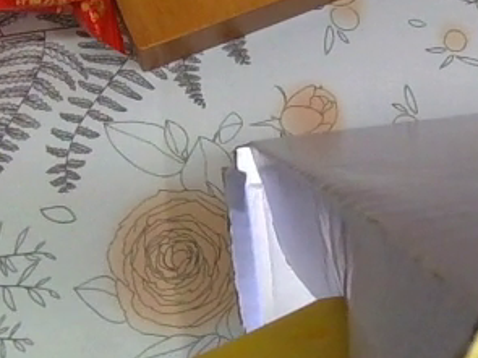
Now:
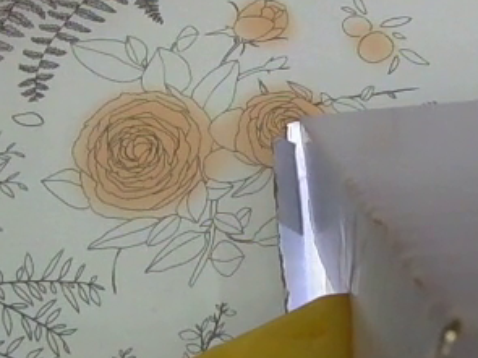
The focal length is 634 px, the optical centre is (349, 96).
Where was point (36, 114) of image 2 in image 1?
[67, 208]
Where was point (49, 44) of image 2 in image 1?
[80, 123]
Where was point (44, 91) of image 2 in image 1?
[75, 181]
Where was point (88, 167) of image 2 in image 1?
[124, 275]
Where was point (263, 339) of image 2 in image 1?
on the gripper
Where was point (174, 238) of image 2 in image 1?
out of view
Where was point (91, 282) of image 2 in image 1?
out of view
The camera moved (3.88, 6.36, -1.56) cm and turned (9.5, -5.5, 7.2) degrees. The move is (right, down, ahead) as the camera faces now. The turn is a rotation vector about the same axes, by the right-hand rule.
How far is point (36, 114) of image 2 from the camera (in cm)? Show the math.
Match in image 1: (67, 208)
Lens distortion: small
With the camera's turn undone = (67, 208) rotated by (-9.5, 5.5, -7.2) degrees = (148, 346)
Parallax in y = 346 − 114 = 232 px
Pixels from centre = 346 − 96 = 250 px
Depth = (focal length × move down − pixels from centre × move ahead) ÷ parallax = (634 × 6.36 − 250 × (-1.56)) ÷ 232 = (4032.24 − (-390)) ÷ 232 = 4422.24 ÷ 232 = 19.1 cm
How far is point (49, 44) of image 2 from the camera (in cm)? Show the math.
Match in image 1: (80, 123)
Lens distortion: small
With the camera's turn undone = (80, 123) rotated by (-9.5, 5.5, -7.2) degrees = (155, 257)
Parallax in y = 257 − 44 = 213 px
Pixels from centre = 257 − 96 = 161 px
Depth = (focal length × move down − pixels from centre × move ahead) ÷ parallax = (634 × 6.36 − 161 × (-1.56)) ÷ 213 = (4032.24 − (-251.16)) ÷ 213 = 4283.4 ÷ 213 = 20.1 cm
